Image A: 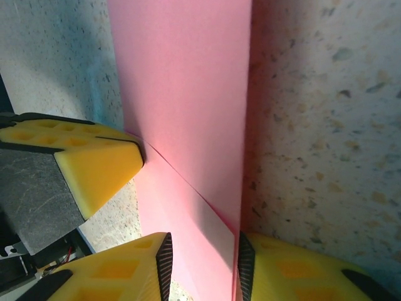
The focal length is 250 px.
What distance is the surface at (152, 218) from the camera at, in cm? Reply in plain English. I'd estimate 15.1 cm.
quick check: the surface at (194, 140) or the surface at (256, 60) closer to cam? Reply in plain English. the surface at (256, 60)
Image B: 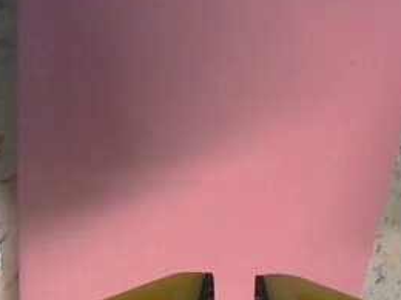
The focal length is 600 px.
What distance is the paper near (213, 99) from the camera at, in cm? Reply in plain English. Approximately 12.2 cm.
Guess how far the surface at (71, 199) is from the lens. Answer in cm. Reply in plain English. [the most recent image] Around 11.6 cm.
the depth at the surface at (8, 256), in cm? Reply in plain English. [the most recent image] Estimated at 11.7 cm.
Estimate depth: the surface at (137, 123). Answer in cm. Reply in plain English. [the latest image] Roughly 11.6 cm.
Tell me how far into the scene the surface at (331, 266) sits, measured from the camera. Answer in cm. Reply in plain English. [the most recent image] I'd estimate 16.3 cm.
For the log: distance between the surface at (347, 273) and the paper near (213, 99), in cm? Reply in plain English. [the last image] ~7.5 cm
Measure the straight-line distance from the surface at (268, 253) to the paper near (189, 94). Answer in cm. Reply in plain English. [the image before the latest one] About 5.8 cm apart.
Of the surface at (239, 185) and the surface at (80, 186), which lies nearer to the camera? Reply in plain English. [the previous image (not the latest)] The nearer one is the surface at (239, 185).
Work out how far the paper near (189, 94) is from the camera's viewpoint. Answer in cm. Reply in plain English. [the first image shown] I'd say 8.8 cm.
